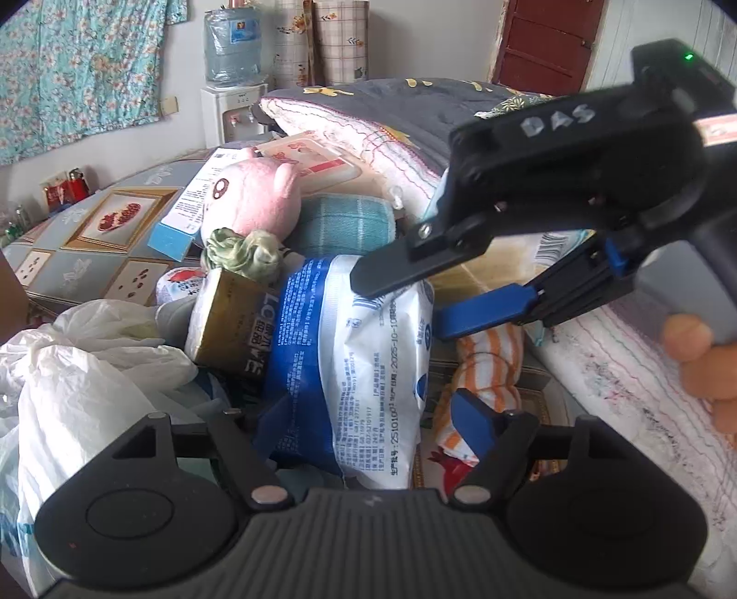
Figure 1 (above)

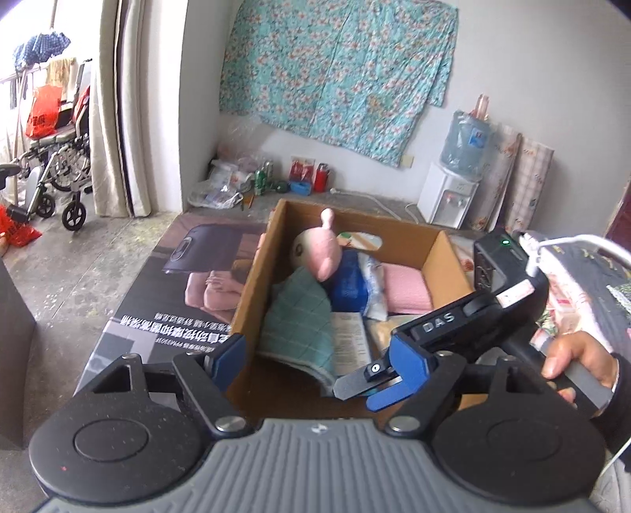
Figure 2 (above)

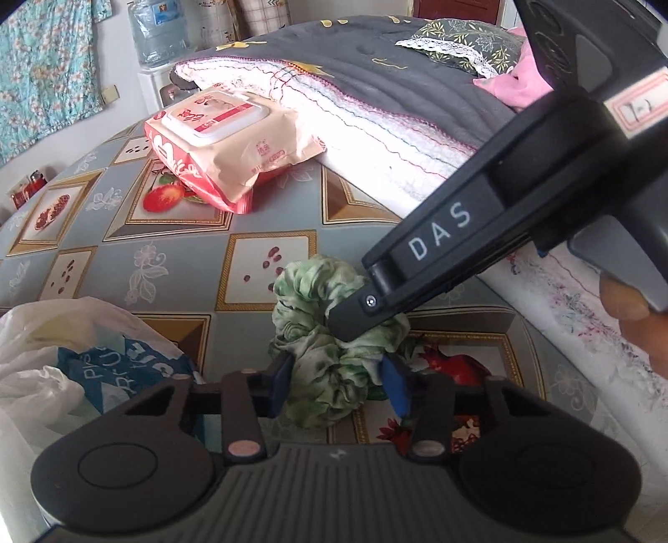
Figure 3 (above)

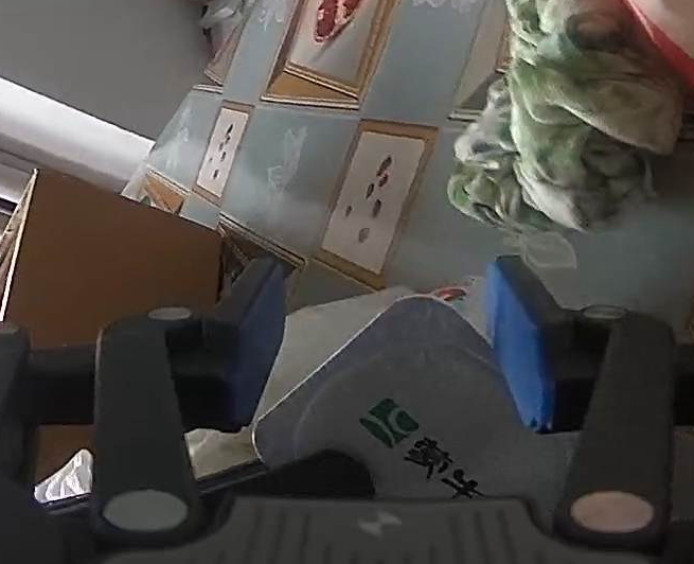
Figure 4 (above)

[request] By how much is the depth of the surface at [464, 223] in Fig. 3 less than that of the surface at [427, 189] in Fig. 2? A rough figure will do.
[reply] 1798 millimetres
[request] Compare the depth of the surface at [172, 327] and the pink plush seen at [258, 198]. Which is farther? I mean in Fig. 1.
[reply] the pink plush seen at [258, 198]
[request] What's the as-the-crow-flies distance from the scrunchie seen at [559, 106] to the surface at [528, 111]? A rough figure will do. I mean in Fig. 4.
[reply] 9 millimetres
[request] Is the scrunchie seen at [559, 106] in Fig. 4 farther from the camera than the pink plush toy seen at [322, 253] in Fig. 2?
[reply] no
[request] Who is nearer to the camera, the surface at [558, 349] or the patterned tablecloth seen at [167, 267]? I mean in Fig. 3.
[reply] the surface at [558, 349]
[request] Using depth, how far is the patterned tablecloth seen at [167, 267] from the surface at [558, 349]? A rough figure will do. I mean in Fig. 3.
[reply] 291 millimetres
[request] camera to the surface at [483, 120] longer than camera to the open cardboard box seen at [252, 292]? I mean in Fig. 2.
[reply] yes
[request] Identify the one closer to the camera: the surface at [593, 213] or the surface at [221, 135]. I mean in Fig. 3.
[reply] the surface at [593, 213]
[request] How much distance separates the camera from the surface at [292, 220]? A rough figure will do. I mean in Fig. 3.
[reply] 239 millimetres
